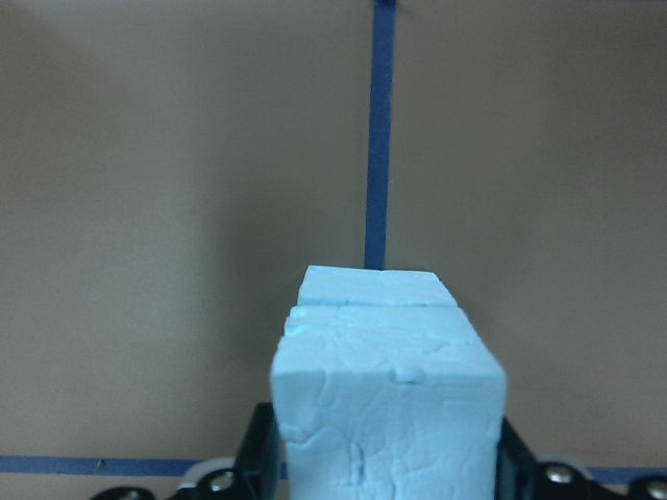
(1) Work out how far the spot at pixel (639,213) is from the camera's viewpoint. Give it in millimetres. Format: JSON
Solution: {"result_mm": 225}
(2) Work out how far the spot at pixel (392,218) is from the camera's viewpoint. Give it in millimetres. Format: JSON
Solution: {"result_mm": 227}
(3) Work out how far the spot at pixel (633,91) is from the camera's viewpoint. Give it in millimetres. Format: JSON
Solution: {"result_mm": 216}
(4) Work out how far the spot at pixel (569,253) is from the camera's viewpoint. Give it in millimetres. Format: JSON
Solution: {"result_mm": 229}
